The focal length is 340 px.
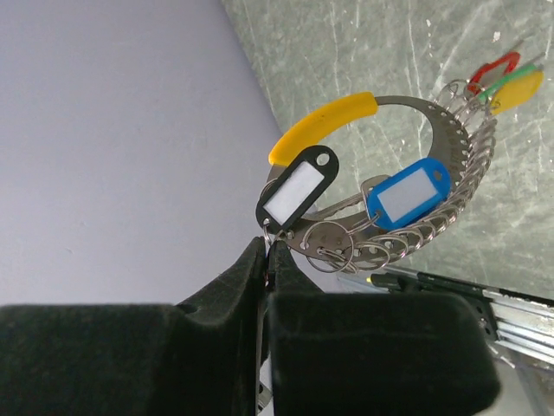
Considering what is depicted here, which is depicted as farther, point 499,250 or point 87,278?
point 87,278

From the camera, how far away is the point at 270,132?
74.6cm

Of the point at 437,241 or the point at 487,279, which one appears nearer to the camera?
the point at 487,279

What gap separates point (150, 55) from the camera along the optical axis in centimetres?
64.9

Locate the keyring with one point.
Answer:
(407, 101)

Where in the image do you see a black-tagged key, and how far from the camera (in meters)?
(299,186), 0.155 meters

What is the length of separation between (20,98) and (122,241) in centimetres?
29.3

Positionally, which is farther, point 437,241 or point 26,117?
point 26,117

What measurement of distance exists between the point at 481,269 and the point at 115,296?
605 millimetres

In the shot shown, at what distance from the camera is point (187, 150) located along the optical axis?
67.7 cm

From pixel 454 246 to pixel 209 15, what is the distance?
0.64 meters

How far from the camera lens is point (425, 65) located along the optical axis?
14.38 inches

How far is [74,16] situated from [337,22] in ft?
1.57

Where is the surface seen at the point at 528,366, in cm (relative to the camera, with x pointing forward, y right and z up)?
(44.7, 32.5, -21.3)

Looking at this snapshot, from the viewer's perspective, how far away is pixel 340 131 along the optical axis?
0.55 m

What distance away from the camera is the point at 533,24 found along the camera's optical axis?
26.9cm

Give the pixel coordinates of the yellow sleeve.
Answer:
(322, 127)

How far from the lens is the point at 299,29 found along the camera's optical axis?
50.8 centimetres

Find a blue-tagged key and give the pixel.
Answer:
(407,192)

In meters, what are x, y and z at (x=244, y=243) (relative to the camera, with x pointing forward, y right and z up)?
(0.725, -0.083, -0.080)

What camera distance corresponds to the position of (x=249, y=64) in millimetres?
694
